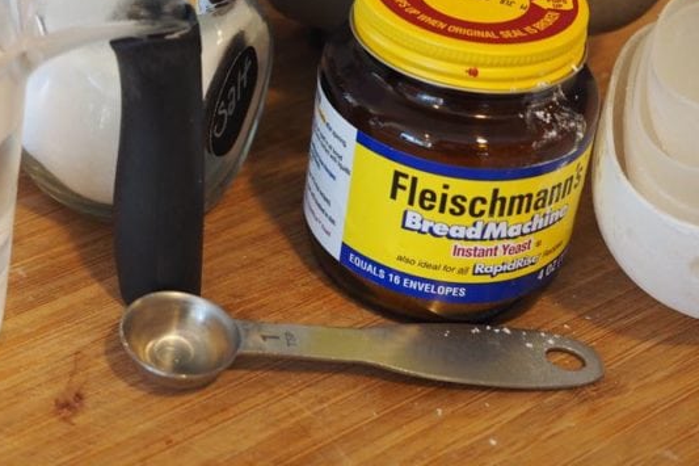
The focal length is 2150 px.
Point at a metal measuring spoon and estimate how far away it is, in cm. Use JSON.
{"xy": [415, 348], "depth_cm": 47.9}
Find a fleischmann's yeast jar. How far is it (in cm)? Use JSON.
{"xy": [451, 130], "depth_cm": 47.4}
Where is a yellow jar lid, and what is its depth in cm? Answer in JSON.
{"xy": [468, 16], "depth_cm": 48.1}
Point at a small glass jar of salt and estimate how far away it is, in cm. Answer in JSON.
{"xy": [91, 71], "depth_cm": 50.7}
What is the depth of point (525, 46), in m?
0.47
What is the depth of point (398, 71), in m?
0.48
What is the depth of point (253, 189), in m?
0.54
